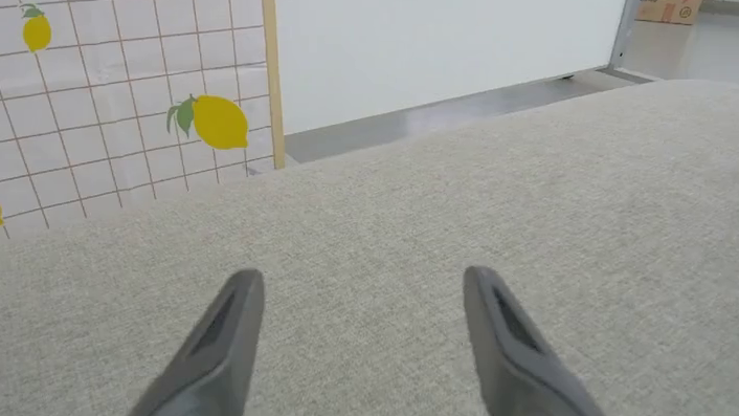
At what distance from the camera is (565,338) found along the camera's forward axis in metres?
0.179

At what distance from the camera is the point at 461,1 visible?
1.155 metres

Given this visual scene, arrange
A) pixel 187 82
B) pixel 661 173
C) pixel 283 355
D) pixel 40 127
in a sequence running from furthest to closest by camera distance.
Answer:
pixel 187 82
pixel 40 127
pixel 661 173
pixel 283 355

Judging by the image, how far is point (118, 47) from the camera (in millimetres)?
653

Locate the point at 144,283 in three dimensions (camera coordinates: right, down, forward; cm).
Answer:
(-9.1, 3.0, 20.1)

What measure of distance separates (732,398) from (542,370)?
0.361 ft

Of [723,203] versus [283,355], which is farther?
[723,203]

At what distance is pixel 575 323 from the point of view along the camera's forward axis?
186 millimetres

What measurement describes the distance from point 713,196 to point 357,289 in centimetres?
20.4

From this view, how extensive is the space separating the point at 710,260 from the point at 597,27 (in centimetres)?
142.2

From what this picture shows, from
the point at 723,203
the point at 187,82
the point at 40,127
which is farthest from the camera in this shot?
the point at 187,82

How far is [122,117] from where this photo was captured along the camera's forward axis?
691mm

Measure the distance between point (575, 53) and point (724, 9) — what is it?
186.3 centimetres

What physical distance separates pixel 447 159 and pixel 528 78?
1185mm

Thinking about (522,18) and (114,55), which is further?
(522,18)

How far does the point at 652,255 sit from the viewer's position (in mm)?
226

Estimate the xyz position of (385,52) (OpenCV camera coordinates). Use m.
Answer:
(0.030, -0.322, 1.101)

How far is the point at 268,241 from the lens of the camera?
0.230m

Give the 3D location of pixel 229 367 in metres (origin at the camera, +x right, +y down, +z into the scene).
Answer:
(-0.024, 0.027, 0.084)

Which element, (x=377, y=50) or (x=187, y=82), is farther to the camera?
(x=377, y=50)

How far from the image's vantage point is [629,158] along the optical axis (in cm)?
32.0

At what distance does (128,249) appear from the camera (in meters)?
0.226

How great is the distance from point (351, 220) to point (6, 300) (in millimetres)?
148
